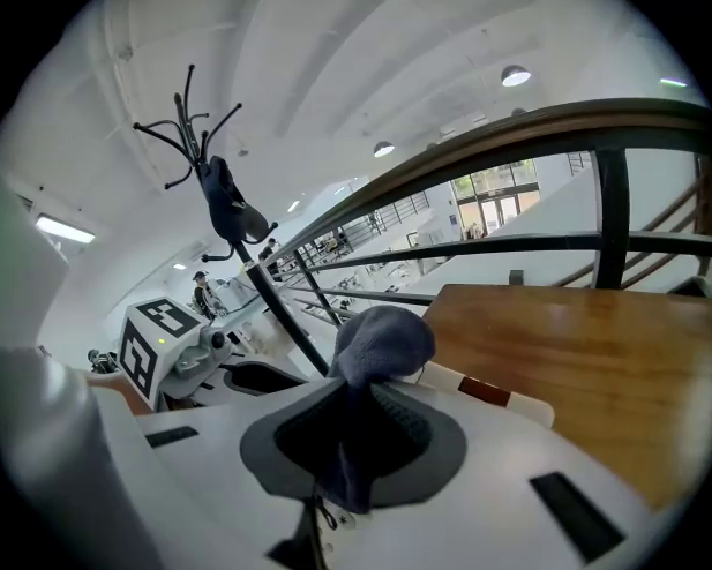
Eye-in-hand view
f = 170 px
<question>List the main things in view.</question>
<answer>There is a coat stand, a dark hanging item, a grey fabric item in the gripper, a railing, a wooden tabletop, a device with black-and-white markers, ceiling lights and people in the background.</answer>
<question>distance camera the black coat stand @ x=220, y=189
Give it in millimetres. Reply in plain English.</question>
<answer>Close to 377 mm.</answer>
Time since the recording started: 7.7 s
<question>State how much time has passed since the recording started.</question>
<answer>7.7 seconds have passed since the recording started.</answer>
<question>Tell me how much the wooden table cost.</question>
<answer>Can't tell from the photo.</answer>
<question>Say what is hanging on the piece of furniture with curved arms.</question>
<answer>A dark cap or cloth-like item is hanging on the coat stand.</answer>
